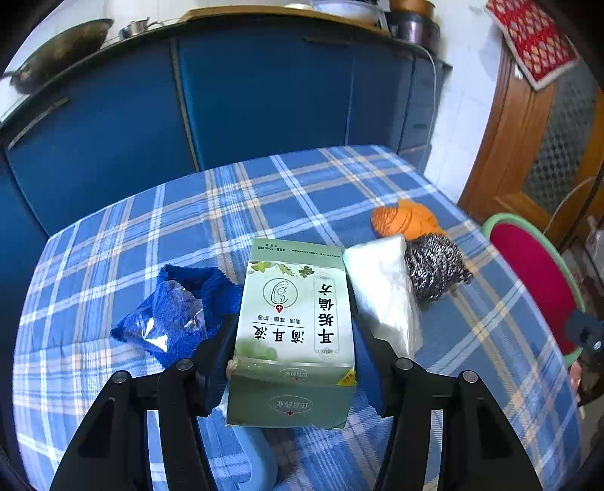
Operator: Distance, the green box @ (x=295, y=328) to the spot at pixel (x=201, y=185)?
A. 21.6 cm B. 15.3 cm C. 43.3 cm D. 30.6 cm
Robot: A
Operator: is the green box @ (x=295, y=328) nearer to camera compared to the spot at pixel (x=185, y=269)
A. Yes B. No
Robot: A
Operator: Which is farther out, the spot at pixel (x=201, y=185) or the spot at pixel (x=387, y=353)?
A. the spot at pixel (x=201, y=185) B. the spot at pixel (x=387, y=353)
Robot: A
Operator: Which of the spot at pixel (x=478, y=165) and the spot at pixel (x=278, y=150) is at the greater distance from the camera?
A. the spot at pixel (x=478, y=165) B. the spot at pixel (x=278, y=150)
Robot: A
Operator: How far away from the viewer does the spot at pixel (x=225, y=429) sit?
A. 9.9 cm B. 31.2 cm C. 55.4 cm D. 17.6 cm
Robot: A
Operator: What depth would a depth sensor at the camera report for the spot at pixel (x=258, y=151)?
A. 89.9 cm B. 51.5 cm C. 17.0 cm D. 29.6 cm
Robot: B
